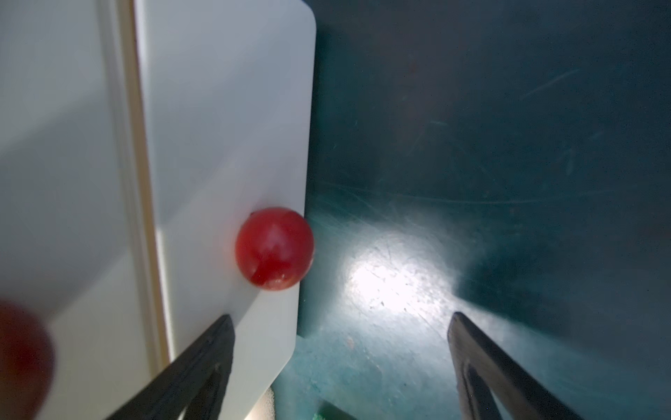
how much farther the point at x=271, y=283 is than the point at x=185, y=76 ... 2.5 centimetres
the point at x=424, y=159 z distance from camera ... 10.2 centimetres
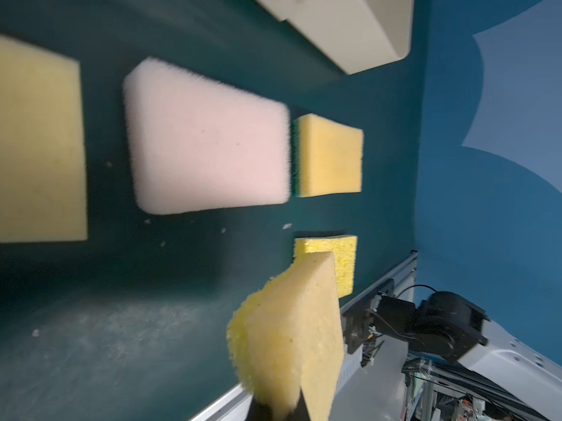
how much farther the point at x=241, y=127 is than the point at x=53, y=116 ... 6.8 centimetres
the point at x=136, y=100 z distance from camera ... 12.5 centimetres
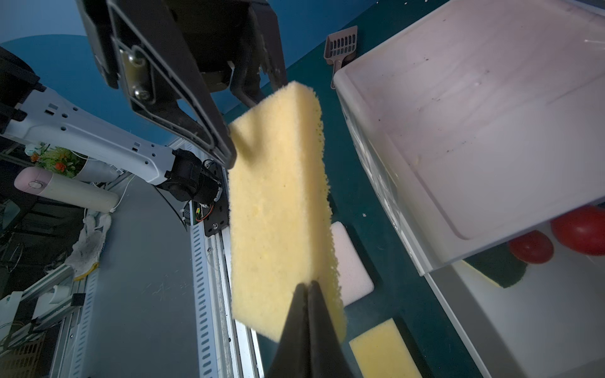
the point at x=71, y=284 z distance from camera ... 66.2 centimetres
